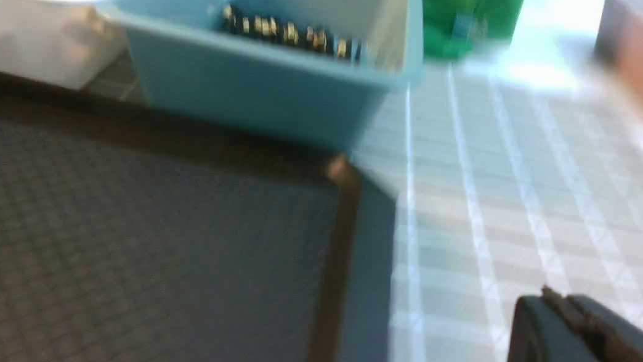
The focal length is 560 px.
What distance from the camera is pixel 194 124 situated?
0.425 metres

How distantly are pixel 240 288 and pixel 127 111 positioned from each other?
0.190 meters

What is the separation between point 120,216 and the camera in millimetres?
337

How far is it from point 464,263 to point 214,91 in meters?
0.212

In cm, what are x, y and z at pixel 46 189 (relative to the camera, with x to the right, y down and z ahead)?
(-16.6, 0.5, 34.8)

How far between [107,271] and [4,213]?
7.7cm

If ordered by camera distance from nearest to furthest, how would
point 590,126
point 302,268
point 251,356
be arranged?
point 251,356, point 302,268, point 590,126

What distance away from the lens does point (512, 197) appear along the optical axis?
1.385 feet

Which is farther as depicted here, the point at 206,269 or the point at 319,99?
the point at 319,99

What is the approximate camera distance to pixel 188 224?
0.340 m

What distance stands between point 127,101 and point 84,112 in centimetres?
3.1

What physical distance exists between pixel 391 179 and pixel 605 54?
478 mm

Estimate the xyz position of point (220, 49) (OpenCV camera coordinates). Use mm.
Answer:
(-65, -85, 367)

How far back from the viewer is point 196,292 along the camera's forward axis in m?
0.295

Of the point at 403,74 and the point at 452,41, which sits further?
the point at 452,41

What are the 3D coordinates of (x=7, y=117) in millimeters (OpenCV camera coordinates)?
(-218, -44, 403)

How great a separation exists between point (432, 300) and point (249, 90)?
0.192m

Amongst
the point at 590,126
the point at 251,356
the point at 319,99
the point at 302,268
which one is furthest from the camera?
the point at 590,126

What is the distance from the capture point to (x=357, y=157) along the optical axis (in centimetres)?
43.7

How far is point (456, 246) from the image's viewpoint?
1.192 feet

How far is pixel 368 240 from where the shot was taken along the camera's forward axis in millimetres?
310

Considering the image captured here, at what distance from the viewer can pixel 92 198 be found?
0.347 m

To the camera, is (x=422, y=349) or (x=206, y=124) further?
(x=206, y=124)
